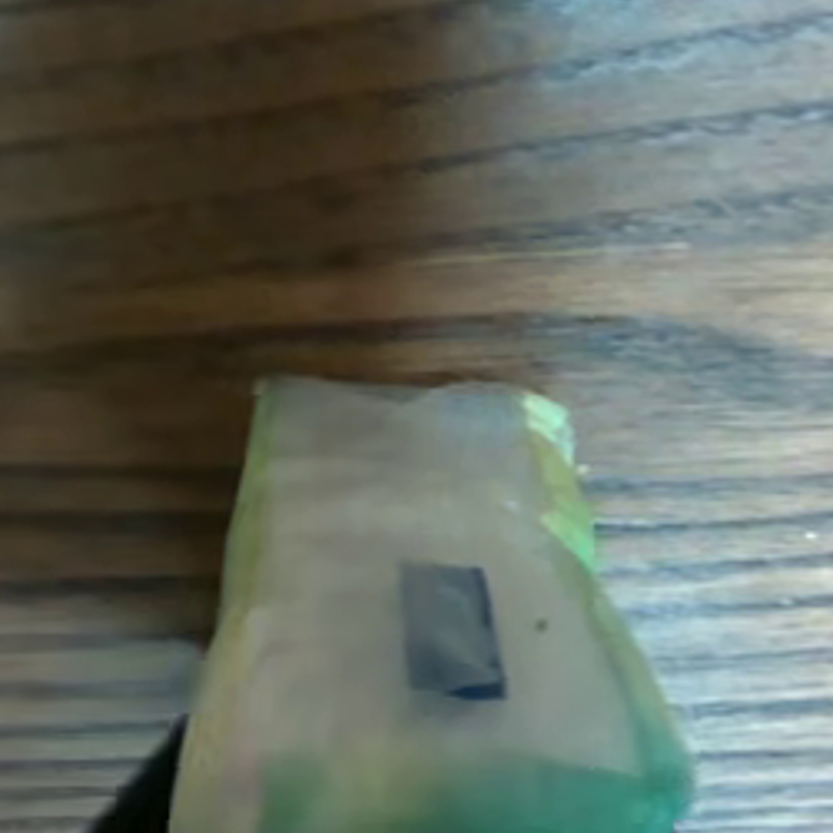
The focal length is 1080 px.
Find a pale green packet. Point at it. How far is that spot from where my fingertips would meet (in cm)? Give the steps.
Where the fingertips would meet: at (373, 738), depth ≈ 9.5 cm
Pale green packet: at (433, 688), depth ≈ 6.1 cm
Forward = object depth - fingertip depth = 6.1 - 9.5 = -3.4 cm
Right of the fingertips ≈ 0.4 cm
Down from the fingertips ≈ -1.5 cm
Total distance = sqrt(forward^2 + right^2 + down^2) = sqrt((-3.4)^2 + 0.4^2 + (-1.5)^2) = 3.7 cm
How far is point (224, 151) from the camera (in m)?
0.089
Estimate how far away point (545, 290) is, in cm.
9.3
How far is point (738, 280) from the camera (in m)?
0.093
